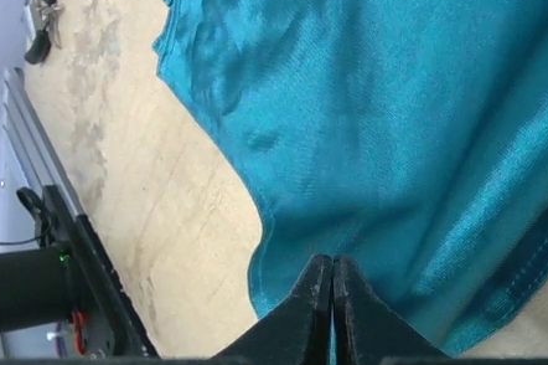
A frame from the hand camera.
- How far from the tips of my gripper is the cloth at (438, 60)?
A: 44 mm B: 65 mm C: 30 mm
- B
